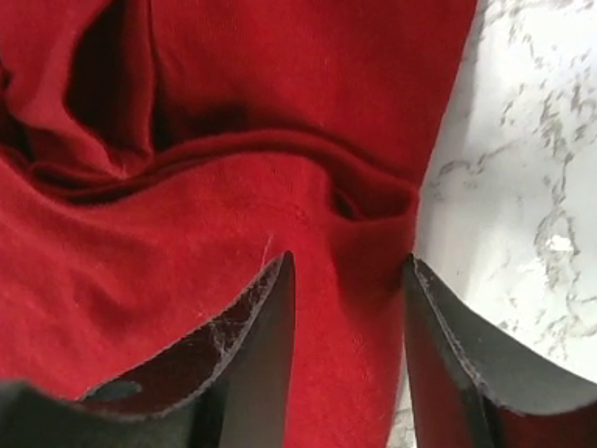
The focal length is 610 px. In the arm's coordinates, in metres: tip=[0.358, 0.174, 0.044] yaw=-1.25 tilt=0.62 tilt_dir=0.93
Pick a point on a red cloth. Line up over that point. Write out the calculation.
Red cloth: pixel (162, 41)
Going straight down, the gripper lands at: (372, 244)
Error right in the picture ≈ -0.060 m
Error up in the picture ≈ 0.052 m
Picture right, in the arm's axes = (cos(yaw), sin(yaw)) = (cos(-1.25), sin(-1.25)) = (0.315, -0.949)
Picture up, in the arm's axes = (-sin(yaw), cos(yaw)) = (0.949, 0.315)
Move = error right × picture right + error up × picture up = -0.060 × (0.315, -0.949) + 0.052 × (0.949, 0.315) = (0.030, 0.073) m
Goal = tip + move = (0.358, 0.174) + (0.030, 0.073) = (0.388, 0.247) m
Distance to move = √(0.030² + 0.073²) = 0.079 m
Lined up before the move (within 0.02 m)? 0.079 ≥ 0.02, so no
